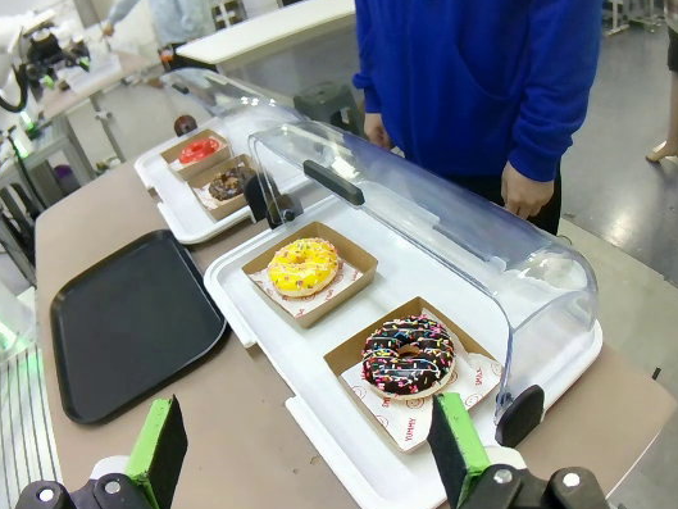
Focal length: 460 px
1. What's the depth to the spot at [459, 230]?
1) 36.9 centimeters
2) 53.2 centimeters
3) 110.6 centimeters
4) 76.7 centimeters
1
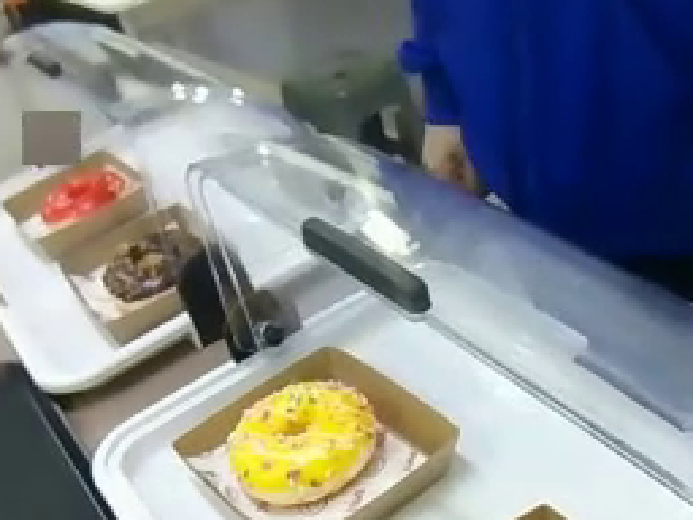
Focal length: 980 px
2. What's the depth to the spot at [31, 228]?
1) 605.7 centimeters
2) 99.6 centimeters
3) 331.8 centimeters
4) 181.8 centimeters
2
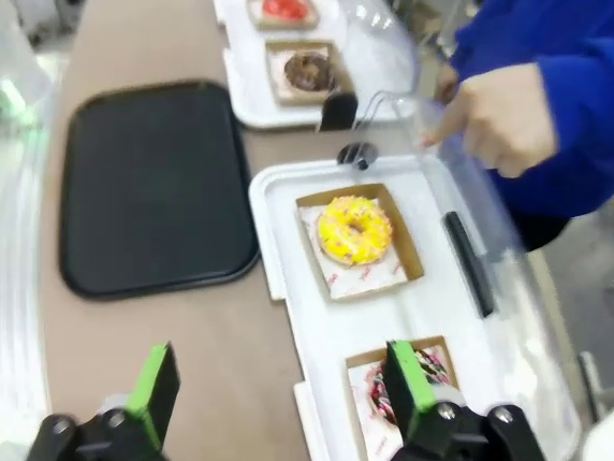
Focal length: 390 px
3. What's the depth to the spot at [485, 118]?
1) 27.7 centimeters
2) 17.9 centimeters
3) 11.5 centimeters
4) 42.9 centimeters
1
